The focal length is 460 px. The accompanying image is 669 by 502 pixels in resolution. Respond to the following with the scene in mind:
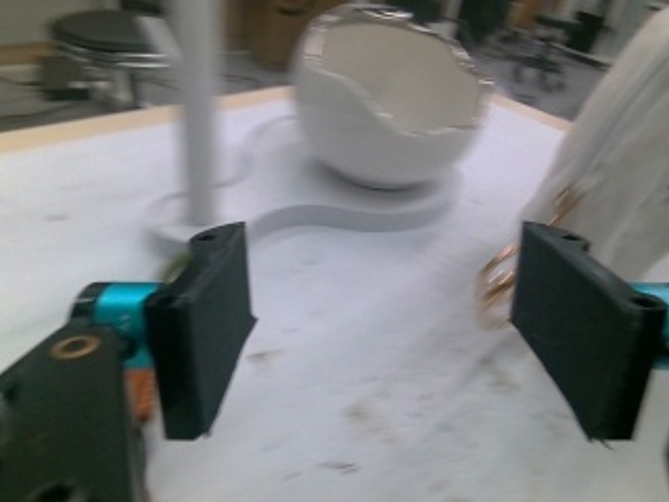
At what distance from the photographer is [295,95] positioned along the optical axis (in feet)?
0.987

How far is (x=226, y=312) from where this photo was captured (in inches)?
3.57

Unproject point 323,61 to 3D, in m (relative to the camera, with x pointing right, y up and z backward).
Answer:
(-0.008, 0.131, -0.314)

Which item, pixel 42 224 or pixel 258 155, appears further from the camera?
pixel 258 155

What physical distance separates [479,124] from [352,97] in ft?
0.299

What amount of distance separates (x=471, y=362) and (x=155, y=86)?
7.555 ft

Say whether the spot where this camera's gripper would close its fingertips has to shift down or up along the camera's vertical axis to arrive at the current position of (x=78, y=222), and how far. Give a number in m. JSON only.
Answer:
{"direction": "up", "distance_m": 0.024}

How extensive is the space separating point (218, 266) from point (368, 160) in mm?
215

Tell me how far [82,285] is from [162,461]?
10.7cm

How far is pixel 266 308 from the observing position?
0.236m

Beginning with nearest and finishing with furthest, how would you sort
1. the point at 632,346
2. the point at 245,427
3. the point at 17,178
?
the point at 632,346 < the point at 245,427 < the point at 17,178

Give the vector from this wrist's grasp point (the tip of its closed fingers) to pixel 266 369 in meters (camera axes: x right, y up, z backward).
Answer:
(-0.042, -0.046, -0.092)

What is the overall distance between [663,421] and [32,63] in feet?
8.500

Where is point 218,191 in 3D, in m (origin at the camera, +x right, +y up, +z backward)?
(-0.066, 0.034, -0.260)

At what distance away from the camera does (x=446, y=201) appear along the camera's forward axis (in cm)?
33.2

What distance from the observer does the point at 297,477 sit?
16.9 cm

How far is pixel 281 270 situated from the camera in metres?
0.261

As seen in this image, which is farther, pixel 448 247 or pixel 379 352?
pixel 448 247

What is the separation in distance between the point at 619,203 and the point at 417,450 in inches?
5.23

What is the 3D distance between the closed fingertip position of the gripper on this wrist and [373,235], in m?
0.191

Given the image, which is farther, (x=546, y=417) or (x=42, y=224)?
(x=42, y=224)

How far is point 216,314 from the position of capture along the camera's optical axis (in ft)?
0.281

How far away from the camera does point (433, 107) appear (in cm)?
33.7

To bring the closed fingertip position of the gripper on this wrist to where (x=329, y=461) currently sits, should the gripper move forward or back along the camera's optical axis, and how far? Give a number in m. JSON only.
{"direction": "forward", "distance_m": 0.062}

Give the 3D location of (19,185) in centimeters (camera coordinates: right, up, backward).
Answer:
(-19.9, 4.2, -28.9)

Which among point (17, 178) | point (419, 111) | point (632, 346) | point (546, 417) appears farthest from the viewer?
point (419, 111)

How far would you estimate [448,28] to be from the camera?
8.485ft
